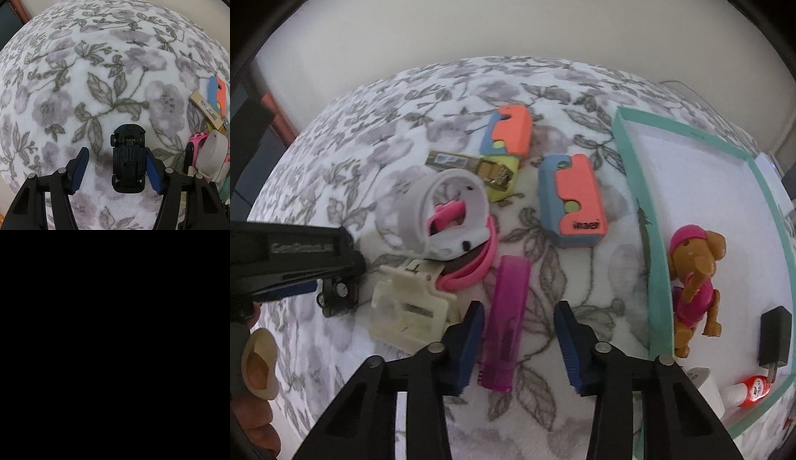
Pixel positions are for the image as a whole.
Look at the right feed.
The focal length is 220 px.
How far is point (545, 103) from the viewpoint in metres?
0.215

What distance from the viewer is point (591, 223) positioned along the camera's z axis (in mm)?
126

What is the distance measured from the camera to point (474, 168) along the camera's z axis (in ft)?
0.449

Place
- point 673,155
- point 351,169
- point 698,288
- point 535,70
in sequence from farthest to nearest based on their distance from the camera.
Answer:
point 535,70 > point 351,169 > point 673,155 > point 698,288

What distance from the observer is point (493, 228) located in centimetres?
14.0

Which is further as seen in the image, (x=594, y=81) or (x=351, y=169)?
(x=594, y=81)

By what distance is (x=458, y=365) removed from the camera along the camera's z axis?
2.80 inches

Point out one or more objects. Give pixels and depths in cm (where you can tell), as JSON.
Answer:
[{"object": "translucent magenta bar", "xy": [508, 319], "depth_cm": 11.9}, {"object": "black adapter", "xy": [775, 333]}, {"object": "red-capped bottle", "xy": [753, 386]}, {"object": "teal-rimmed white tray", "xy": [630, 170], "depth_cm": 15.1}, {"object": "white ring", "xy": [449, 209]}, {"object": "pink band", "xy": [477, 269]}]

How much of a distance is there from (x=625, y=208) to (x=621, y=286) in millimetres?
63

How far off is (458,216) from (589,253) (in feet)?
0.310

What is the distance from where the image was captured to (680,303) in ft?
0.312

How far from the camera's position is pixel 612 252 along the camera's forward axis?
13.9 centimetres

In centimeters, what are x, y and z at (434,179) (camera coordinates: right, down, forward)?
(-4.2, -3.6, 10.1)

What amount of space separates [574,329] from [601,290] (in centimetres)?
4.9

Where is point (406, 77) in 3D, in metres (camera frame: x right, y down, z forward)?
(-0.250, -0.391, 0.329)

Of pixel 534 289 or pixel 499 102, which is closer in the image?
pixel 534 289

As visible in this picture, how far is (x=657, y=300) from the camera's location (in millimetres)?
108

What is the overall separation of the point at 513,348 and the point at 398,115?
1.101 ft
